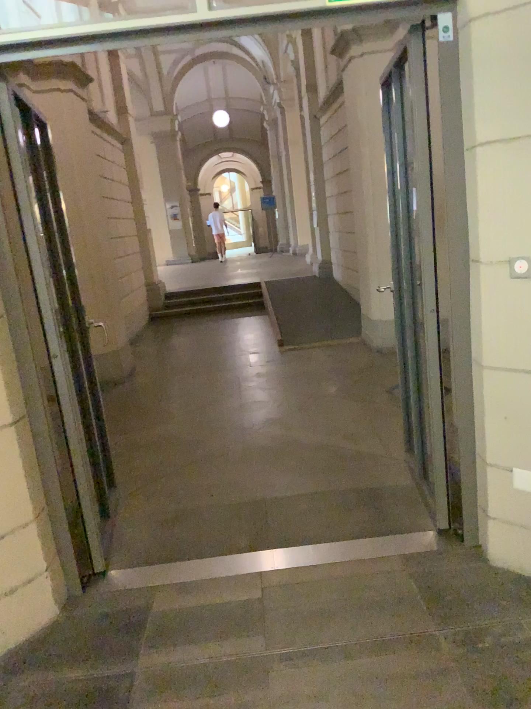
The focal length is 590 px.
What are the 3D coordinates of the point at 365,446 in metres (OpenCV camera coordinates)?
(0.63, 0.60, 3.76)

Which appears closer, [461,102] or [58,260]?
[461,102]

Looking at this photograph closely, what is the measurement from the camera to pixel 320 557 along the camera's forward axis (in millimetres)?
2566

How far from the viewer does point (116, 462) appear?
12.7ft

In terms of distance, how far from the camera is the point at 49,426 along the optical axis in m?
2.40

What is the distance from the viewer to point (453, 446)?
8.22 feet

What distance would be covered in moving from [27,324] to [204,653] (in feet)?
4.59

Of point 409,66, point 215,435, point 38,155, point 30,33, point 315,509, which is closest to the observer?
point 30,33

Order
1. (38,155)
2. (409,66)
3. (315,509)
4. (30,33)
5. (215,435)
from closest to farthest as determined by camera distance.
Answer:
(30,33) → (409,66) → (38,155) → (315,509) → (215,435)

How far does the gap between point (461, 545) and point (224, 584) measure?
1.04 m

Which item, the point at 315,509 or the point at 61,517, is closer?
the point at 61,517

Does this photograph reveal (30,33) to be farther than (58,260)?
No

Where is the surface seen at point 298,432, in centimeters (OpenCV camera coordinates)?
(22, 56, 412)

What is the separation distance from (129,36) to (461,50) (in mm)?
1161

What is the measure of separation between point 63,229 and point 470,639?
2.48m

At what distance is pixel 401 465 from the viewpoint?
3.40 m

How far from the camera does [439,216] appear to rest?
2.28 meters

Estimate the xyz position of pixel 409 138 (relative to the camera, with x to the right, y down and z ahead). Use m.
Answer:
(0.59, -0.89, 2.45)

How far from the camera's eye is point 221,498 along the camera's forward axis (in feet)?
10.6

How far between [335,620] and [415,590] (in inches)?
13.9

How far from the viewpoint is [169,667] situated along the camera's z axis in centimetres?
204

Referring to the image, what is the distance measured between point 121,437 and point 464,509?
267 centimetres

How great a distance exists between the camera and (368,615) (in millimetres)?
2189
